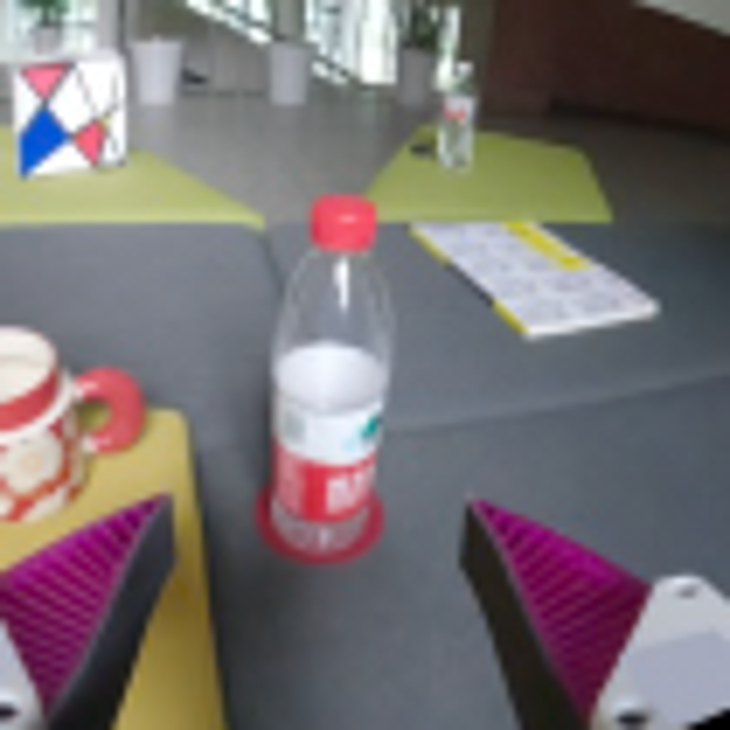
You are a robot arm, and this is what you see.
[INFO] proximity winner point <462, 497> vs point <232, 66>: point <462, 497>
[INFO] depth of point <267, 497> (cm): 43
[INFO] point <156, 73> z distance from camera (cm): 324
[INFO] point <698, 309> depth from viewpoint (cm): 80
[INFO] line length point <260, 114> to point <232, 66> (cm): 170
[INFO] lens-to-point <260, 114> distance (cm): 357
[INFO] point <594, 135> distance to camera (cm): 430
